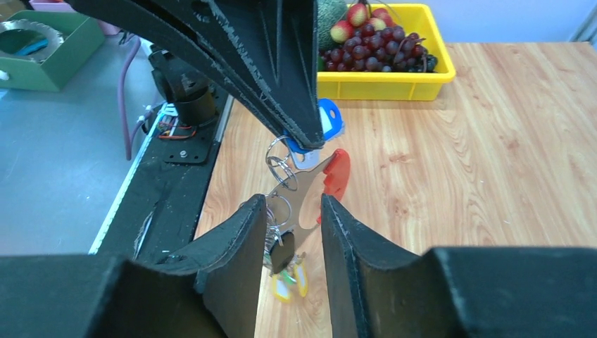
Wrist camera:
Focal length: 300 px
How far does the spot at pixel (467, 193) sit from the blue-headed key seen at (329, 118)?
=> 0.336 m.
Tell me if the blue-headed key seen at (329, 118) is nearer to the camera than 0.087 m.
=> No.
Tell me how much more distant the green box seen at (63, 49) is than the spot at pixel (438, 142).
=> 0.120 m.
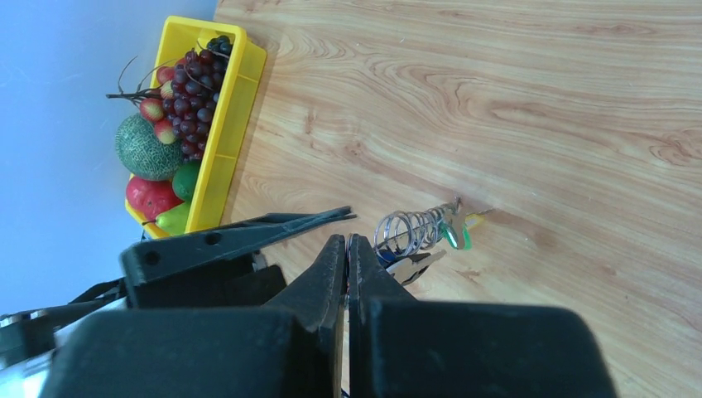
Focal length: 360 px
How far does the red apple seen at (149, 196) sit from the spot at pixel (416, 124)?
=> 0.482 m.
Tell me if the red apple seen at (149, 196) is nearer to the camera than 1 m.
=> Yes.
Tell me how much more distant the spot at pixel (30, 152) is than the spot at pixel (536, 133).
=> 0.259 m.
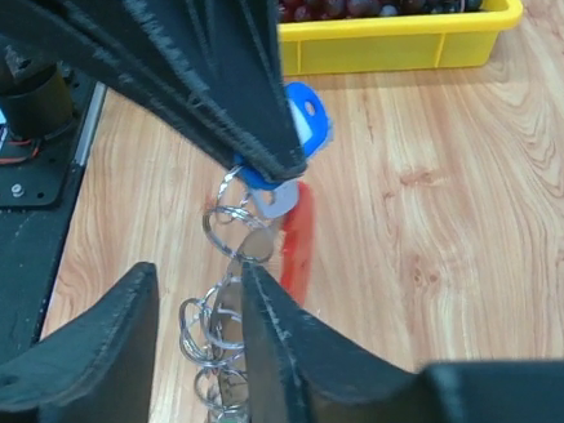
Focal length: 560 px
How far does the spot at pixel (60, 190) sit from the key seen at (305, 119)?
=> 0.337 m.
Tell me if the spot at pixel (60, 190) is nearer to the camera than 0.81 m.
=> Yes.
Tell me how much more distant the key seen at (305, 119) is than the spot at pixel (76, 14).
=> 0.052 m.
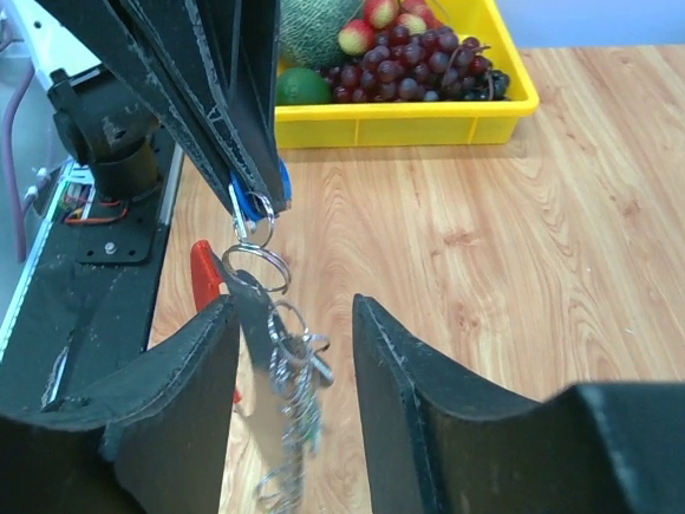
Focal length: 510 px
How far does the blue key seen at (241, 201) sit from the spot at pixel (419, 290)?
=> 0.328 m.
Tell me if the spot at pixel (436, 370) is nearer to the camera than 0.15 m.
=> Yes.
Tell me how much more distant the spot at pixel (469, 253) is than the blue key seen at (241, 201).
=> 0.335 m.
